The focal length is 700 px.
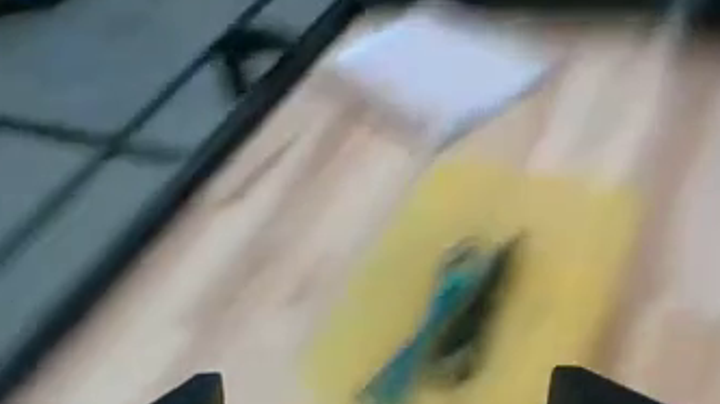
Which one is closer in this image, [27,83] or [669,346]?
[669,346]

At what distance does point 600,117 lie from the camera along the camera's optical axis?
56.3 centimetres

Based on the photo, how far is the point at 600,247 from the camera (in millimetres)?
437

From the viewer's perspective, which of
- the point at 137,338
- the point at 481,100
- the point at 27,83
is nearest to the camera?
the point at 137,338

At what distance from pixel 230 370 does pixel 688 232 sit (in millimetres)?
308

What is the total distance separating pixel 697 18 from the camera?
2.028 ft

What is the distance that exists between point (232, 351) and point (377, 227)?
14.1 centimetres

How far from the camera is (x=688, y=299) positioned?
0.42m

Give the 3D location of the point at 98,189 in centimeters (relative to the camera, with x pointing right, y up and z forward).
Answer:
(-80.8, 3.8, 213.5)

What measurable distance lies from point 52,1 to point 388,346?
11.336 feet

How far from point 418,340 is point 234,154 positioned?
0.903 feet

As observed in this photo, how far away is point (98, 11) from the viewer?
10.354 feet

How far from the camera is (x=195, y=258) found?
1.752 ft

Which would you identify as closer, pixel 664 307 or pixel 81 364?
pixel 664 307

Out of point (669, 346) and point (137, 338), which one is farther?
point (137, 338)

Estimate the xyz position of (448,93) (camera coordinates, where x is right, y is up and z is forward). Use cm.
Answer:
(7.4, 8.9, 60.7)

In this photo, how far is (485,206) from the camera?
0.47 meters

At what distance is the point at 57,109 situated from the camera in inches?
101.42

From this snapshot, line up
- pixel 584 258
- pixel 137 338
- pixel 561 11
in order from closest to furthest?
pixel 584 258, pixel 137 338, pixel 561 11

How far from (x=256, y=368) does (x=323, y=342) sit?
1.84 inches

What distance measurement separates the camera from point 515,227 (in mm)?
463

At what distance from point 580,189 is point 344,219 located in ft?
0.60

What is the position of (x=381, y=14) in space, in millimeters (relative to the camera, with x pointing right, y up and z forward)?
(21, 193, 755)
